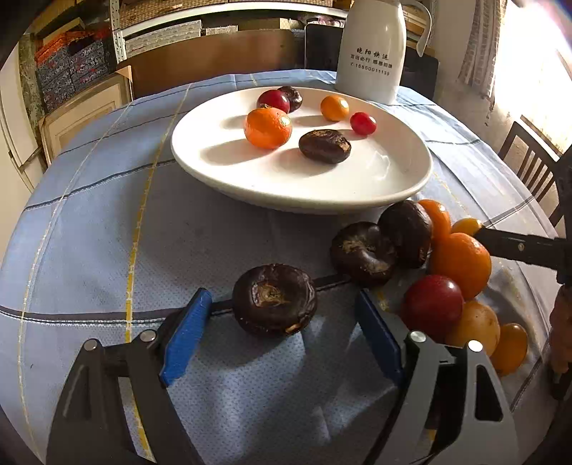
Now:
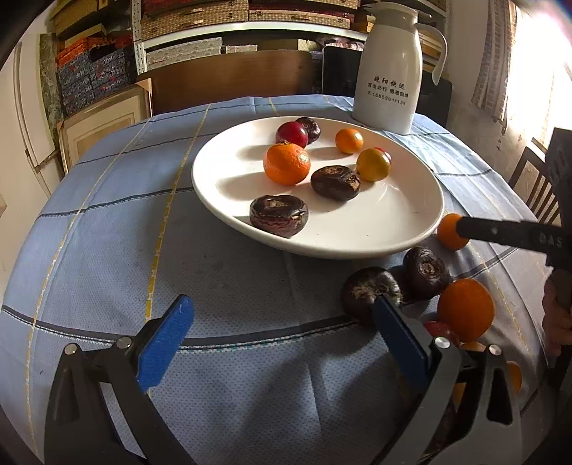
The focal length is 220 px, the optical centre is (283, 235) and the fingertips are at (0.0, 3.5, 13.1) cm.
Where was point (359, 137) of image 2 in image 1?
[344, 104]
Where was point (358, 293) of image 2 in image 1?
[349, 247]
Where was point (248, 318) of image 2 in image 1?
[231, 282]
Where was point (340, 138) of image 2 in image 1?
[325, 106]
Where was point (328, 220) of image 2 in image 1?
[316, 180]
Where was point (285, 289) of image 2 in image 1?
[269, 250]
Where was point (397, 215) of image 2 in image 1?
[386, 174]
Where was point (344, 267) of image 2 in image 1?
[332, 224]
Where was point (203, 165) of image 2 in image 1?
[183, 135]
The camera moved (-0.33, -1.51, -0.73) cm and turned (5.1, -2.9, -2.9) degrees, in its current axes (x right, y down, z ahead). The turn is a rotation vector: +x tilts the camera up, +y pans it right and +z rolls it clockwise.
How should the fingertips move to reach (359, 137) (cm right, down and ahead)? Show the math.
In image 1: (344, 104)
Lens distortion: too large to triangulate
Depth ≈ 25.5 cm
Right of the camera ≈ 9.9 cm
Down from the camera ≈ -12.8 cm
Offset = (right, down, depth) − fingertips = (9.9, -12.8, 25.5) − (0.0, 3.5, 13.1) = (9.9, -16.3, 12.4) cm
Between the fingers? no
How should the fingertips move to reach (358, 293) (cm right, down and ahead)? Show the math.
In image 1: (349, 247)
Lens distortion: too large to triangulate
Depth ≈ 12.3 cm
Right of the camera ≈ 4.5 cm
Down from the camera ≈ 3.5 cm
Offset = (right, down, depth) − fingertips = (4.5, 3.5, 12.3) − (0.0, 3.5, 13.1) = (4.5, 0.0, -0.8) cm
Between the fingers? maybe
